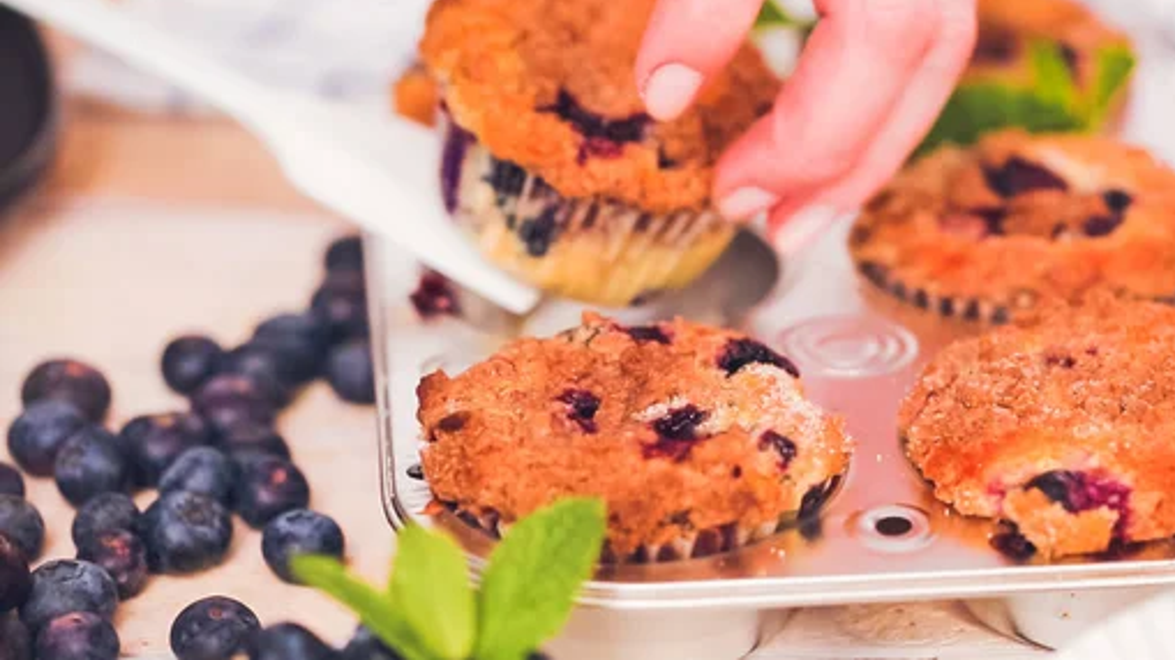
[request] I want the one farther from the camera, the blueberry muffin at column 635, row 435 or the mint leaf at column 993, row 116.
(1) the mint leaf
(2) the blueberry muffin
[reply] 1
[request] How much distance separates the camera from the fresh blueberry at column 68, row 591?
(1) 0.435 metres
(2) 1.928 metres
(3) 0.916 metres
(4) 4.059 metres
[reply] 1
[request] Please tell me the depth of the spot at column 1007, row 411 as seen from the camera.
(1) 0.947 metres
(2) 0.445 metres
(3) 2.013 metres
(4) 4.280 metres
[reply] 2
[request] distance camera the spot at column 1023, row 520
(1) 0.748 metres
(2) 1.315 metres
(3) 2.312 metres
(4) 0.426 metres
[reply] 4
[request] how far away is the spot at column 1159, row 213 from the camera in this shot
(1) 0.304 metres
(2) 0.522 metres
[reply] 2
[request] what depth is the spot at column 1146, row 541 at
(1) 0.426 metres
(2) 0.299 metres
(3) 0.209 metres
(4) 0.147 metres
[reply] 1
